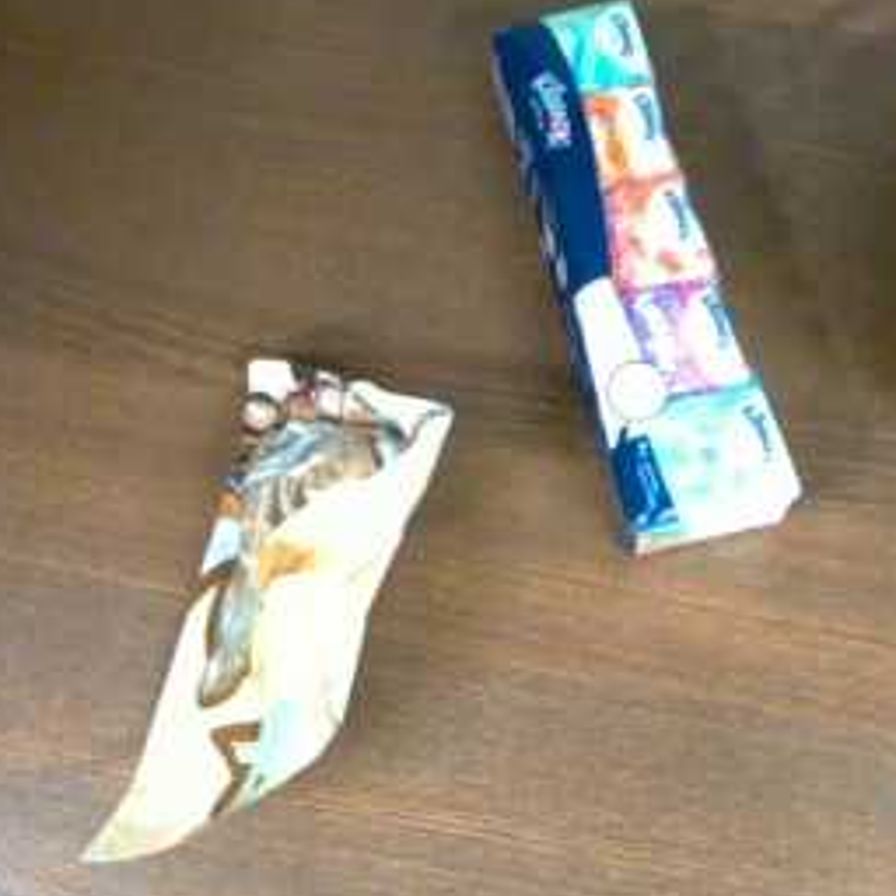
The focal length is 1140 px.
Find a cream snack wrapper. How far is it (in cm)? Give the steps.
Position in the image: (341, 442)
Opposite edges: (204, 825), (353, 384)
Size in pixels = √((353 − 204)² + (825 − 384)²) = 465 px
Real size ≈ 18.2 cm
Distance = focal length × real size ÷ size in pixels = 1140 × 18.2 ÷ 465 = 44.6 cm
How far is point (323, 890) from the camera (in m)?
0.458
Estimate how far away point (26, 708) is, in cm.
48.2
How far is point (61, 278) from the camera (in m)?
0.571
